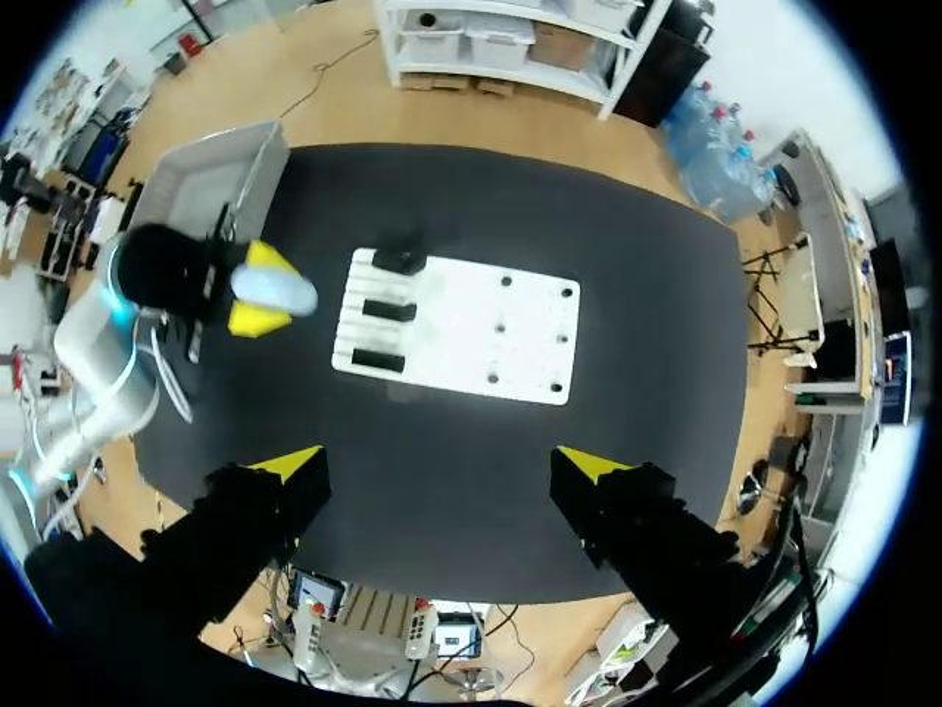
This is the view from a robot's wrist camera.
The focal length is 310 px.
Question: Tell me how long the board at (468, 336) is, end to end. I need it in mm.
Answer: I make the board at (468, 336) about 295 millimeters.

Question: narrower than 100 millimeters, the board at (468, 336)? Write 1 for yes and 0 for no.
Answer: 0

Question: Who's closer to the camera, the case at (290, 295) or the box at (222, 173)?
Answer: Looks like the case.

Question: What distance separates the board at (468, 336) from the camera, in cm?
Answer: Estimated at 37.1 centimeters.

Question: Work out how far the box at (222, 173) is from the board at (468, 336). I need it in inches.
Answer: My estimate is 21.7 inches.

